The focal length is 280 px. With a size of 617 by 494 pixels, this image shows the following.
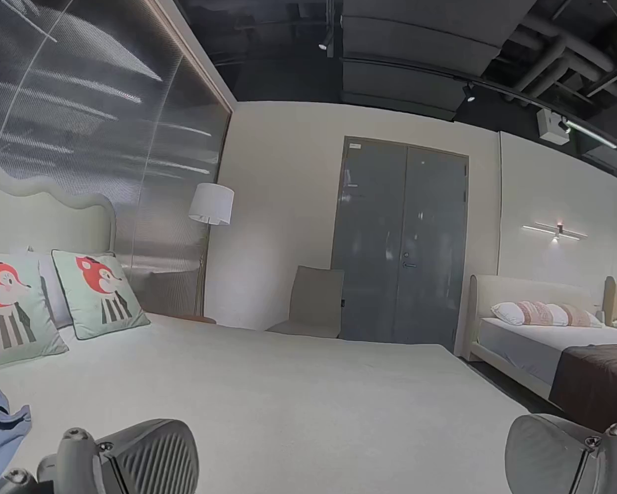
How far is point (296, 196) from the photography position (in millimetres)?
3008

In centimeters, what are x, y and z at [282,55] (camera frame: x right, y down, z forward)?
(-43.5, -253.0, 323.1)

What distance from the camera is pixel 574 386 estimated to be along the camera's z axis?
940 mm

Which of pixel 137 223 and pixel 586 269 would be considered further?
pixel 586 269

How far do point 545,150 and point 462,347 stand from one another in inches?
113.06

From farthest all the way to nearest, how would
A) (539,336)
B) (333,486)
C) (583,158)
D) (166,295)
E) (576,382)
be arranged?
(583,158) > (166,295) > (539,336) > (576,382) > (333,486)

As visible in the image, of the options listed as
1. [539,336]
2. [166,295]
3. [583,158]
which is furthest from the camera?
[583,158]

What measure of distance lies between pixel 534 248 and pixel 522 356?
1.729 metres

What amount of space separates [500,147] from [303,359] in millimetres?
3439

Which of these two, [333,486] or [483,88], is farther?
[483,88]

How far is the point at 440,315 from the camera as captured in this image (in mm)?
2745

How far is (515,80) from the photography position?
2564 mm

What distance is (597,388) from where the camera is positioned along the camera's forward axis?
0.761 metres

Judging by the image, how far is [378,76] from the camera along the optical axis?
8.152 feet

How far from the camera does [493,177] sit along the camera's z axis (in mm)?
2799

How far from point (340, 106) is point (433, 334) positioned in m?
2.805

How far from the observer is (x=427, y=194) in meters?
2.872

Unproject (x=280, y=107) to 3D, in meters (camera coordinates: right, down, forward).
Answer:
(-0.375, -1.662, 3.149)

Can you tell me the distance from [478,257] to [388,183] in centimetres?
131.1

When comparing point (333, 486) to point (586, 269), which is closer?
point (333, 486)

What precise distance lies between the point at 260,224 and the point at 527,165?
332.3 cm

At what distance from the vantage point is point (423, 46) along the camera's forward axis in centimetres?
190.4

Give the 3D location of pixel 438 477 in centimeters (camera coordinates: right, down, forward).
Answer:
(19.9, 37.4, 31.7)
